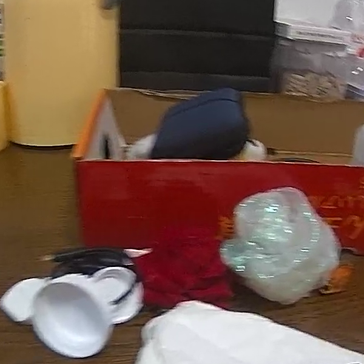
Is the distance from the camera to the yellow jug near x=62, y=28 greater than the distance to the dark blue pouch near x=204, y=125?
yes
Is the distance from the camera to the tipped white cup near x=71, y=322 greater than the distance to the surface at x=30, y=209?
no
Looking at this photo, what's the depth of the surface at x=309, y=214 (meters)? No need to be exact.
Around 0.25 meters.
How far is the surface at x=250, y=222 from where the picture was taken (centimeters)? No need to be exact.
I'd estimate 25 centimeters.
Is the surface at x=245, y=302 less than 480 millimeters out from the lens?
yes
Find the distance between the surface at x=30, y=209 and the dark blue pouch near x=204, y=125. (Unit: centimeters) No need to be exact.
roughly 17 centimeters
